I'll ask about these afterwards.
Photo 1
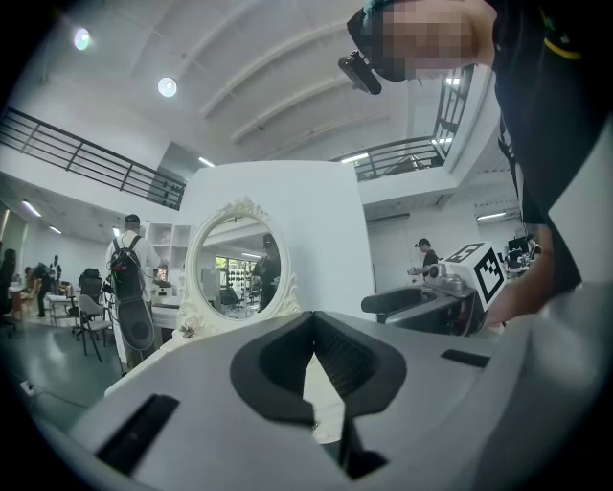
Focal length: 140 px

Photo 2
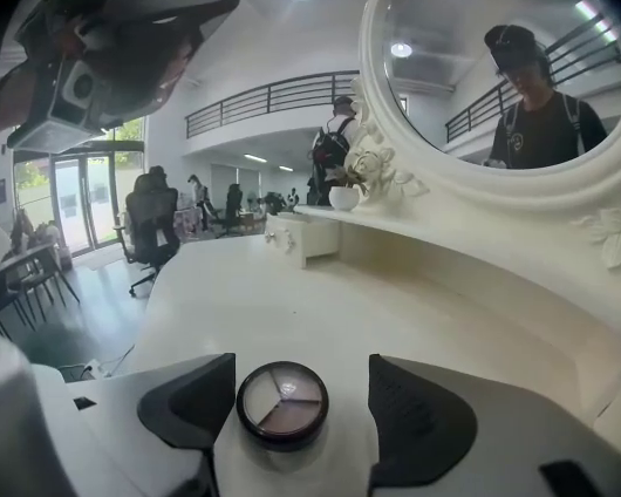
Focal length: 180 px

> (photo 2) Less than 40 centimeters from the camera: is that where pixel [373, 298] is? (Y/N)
Y
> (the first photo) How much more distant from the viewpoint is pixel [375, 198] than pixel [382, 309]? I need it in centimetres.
around 248.3 centimeters
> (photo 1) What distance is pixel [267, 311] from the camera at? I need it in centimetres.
around 70.2 centimeters
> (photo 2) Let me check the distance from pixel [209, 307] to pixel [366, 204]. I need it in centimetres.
around 35.3 centimeters
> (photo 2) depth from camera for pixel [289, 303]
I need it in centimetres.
around 19.0 centimeters
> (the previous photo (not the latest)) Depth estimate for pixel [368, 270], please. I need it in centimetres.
around 91.4 centimeters
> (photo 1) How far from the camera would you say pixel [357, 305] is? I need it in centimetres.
around 88.5 centimeters
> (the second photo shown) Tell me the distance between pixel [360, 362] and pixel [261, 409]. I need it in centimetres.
around 7.7 centimeters
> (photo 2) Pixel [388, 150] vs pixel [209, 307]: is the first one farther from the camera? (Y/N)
Y
